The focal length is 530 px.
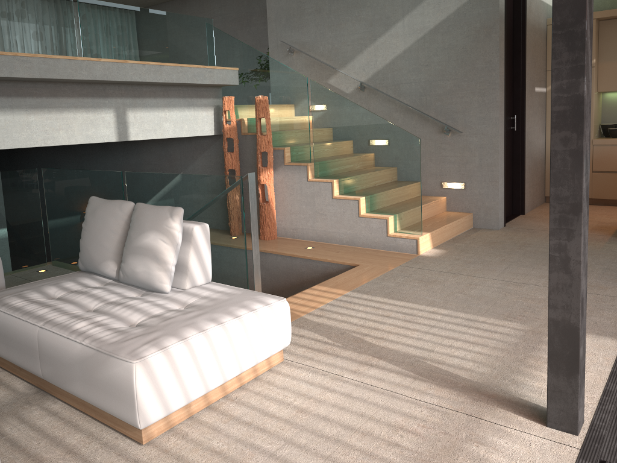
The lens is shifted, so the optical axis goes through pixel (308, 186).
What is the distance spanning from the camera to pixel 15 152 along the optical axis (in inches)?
389

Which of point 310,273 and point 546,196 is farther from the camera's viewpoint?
point 546,196

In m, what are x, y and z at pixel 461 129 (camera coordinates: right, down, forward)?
(1.77, -0.66, 6.16)

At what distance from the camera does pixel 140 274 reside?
10.1 ft

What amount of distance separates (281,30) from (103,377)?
6.11m

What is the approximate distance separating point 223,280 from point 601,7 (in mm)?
6754

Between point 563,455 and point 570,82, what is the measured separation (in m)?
1.44

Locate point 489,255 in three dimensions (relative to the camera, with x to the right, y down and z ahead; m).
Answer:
(1.70, 0.64, 4.99)

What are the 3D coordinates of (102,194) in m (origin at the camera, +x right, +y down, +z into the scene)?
(-1.79, 0.07, 4.62)

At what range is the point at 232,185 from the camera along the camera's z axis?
11.9ft

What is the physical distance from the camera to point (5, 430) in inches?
95.2

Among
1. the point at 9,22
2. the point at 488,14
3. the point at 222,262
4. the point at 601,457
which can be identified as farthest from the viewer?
the point at 488,14

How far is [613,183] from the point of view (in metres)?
7.10

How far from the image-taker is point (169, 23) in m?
5.69

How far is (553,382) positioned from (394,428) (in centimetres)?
69

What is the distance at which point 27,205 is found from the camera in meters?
5.16

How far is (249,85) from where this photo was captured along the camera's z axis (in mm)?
6277

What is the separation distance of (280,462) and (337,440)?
0.88 feet

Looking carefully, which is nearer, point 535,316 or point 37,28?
point 535,316

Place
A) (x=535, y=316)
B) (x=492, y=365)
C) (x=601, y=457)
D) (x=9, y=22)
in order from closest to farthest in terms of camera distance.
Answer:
(x=601, y=457) → (x=492, y=365) → (x=535, y=316) → (x=9, y=22)

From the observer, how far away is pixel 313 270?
5225 millimetres

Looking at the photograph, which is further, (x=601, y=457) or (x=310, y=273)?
(x=310, y=273)

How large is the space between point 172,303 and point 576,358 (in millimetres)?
1965
